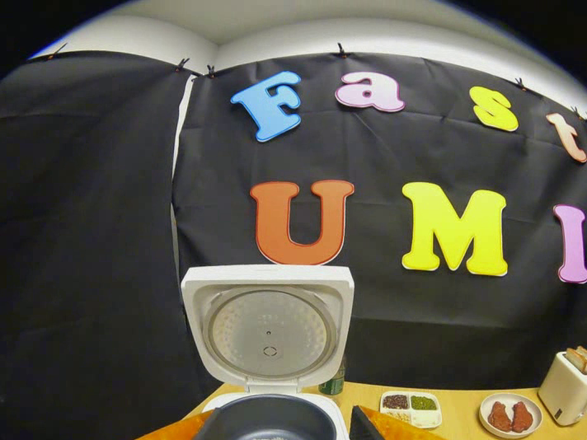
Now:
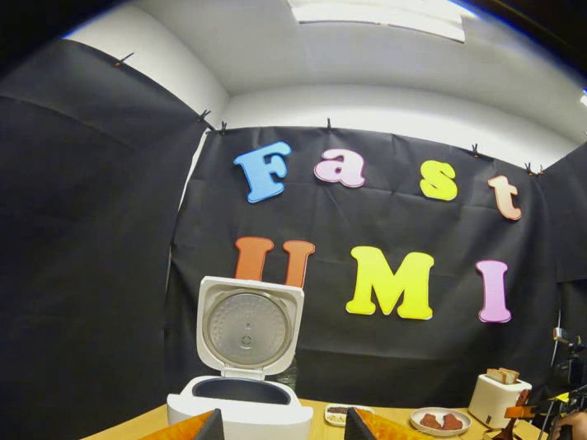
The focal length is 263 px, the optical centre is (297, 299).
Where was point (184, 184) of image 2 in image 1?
[174, 138]
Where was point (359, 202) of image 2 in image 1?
[403, 128]
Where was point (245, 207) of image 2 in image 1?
[255, 147]
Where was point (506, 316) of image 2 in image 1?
[585, 277]
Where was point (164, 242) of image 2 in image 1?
[163, 209]
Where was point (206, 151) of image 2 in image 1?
[195, 98]
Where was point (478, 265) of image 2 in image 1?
[556, 210]
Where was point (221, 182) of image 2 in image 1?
[220, 126]
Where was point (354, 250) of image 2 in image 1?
[407, 188]
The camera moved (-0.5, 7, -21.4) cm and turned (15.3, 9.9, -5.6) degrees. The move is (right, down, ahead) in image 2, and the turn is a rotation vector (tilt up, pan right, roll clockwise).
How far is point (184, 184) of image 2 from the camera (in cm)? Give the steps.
In image 1: (174, 138)
Lens distortion: too large to triangulate
Depth ≈ 97.0 cm
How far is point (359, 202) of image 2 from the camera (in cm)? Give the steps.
In image 1: (403, 128)
Lens distortion: too large to triangulate
Depth ≈ 97.9 cm
